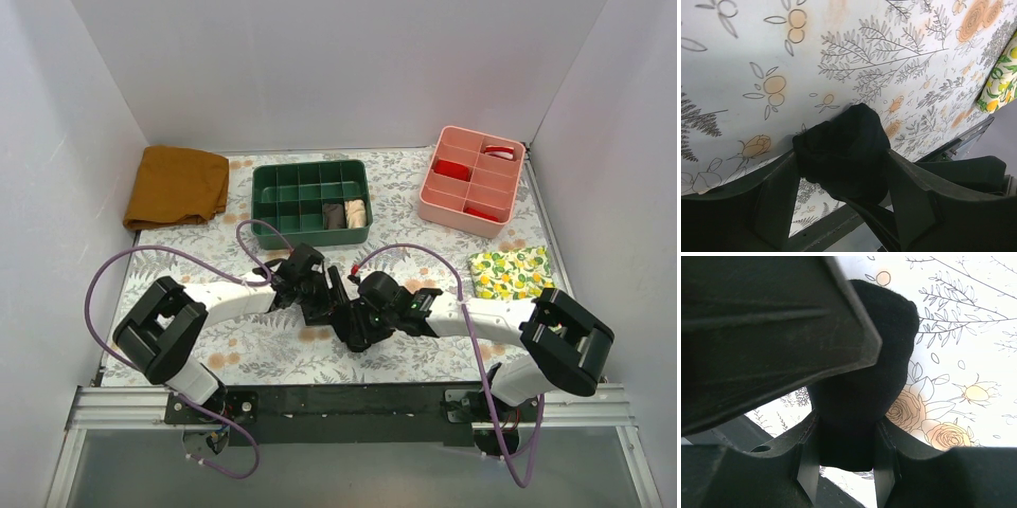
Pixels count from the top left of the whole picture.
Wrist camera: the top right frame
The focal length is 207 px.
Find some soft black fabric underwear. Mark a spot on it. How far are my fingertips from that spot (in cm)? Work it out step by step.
Where the fingertips would meet: pixel (843, 152), depth ≈ 14.9 cm
Soft black fabric underwear: pixel (838, 141), depth ≈ 14.3 cm
Forward = object depth - fingertip depth = 14.3 - 14.9 = -0.6 cm
Right of the fingertips ≈ -0.3 cm
Down from the fingertips ≈ -0.9 cm
Straight-line distance = sqrt(forward^2 + right^2 + down^2) = sqrt((-0.6)^2 + (-0.3)^2 + (-0.9)^2) = 1.1 cm
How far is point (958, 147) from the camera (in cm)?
52.0
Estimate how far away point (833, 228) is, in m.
0.31
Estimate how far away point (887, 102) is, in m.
0.20
